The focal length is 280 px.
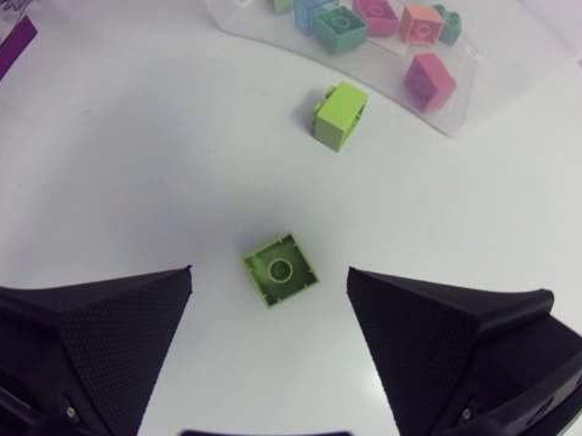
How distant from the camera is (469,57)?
0.100 metres

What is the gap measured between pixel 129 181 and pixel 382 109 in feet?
0.638

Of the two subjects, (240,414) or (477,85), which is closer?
(477,85)

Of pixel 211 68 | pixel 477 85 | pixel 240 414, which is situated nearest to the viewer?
pixel 477 85

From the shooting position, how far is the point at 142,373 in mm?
65

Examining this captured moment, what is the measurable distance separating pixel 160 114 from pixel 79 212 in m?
0.106

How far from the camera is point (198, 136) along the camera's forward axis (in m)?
0.183

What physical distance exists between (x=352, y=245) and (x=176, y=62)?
20.5 cm

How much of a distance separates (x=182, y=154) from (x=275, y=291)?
11.4cm

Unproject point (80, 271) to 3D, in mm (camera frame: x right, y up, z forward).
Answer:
(-164, -45, 168)

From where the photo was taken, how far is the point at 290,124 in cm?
18.2

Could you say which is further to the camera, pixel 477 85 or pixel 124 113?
pixel 124 113

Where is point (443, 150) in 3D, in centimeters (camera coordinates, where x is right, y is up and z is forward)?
(11.2, 4.7, 17.5)

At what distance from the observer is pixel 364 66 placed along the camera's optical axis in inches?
6.47

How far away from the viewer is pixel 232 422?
0.149 metres

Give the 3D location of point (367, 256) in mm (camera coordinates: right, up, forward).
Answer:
(48, -24, 165)

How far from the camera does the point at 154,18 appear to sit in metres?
0.211

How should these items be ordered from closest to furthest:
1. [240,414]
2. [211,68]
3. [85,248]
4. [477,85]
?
[477,85] < [240,414] < [85,248] < [211,68]

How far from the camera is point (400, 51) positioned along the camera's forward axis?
130mm

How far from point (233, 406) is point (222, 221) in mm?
127

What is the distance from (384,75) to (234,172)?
12.2 cm

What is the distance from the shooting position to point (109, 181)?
7.08 inches

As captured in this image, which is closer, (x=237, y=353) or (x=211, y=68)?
(x=237, y=353)
